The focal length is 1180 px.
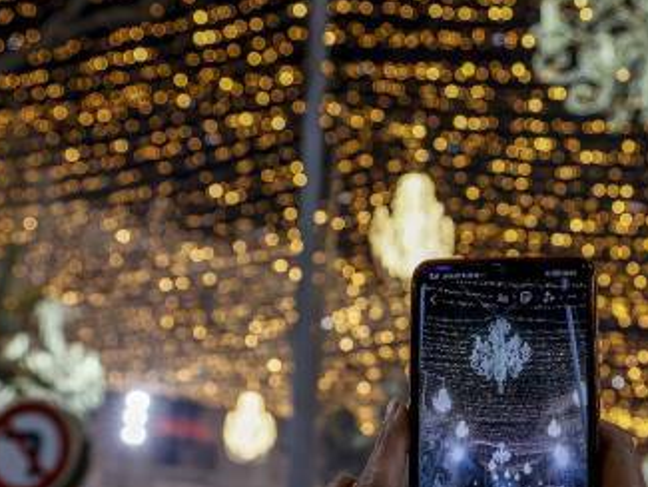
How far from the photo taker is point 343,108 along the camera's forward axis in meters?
15.7

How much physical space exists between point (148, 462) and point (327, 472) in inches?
338

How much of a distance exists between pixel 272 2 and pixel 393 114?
235cm

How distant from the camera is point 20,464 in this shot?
19.3 feet

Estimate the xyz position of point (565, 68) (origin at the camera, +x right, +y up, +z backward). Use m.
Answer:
(1.95, 1.41, -9.52)

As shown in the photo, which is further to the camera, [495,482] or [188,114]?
[188,114]

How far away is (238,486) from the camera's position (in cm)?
4263

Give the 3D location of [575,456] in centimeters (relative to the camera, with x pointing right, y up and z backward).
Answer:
(28, -24, -130)

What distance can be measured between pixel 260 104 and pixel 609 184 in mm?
4651

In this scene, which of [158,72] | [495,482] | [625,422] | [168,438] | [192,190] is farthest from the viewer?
[168,438]

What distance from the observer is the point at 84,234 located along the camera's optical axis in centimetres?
2054

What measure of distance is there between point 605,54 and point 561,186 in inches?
274

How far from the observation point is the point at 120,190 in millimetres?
18342

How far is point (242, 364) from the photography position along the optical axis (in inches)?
994

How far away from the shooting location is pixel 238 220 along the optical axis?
19409mm

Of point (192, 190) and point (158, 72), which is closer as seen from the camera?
point (158, 72)

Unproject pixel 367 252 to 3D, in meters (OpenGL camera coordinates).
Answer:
(0.70, -0.14, -18.83)

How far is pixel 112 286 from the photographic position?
22.0 metres

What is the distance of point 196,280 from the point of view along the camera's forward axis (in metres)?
21.4

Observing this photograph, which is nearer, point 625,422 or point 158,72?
point 158,72

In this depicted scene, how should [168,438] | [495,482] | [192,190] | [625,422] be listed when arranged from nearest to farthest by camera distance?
[495,482] → [192,190] → [625,422] → [168,438]

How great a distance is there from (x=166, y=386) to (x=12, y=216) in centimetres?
1009

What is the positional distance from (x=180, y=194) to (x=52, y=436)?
42.0ft
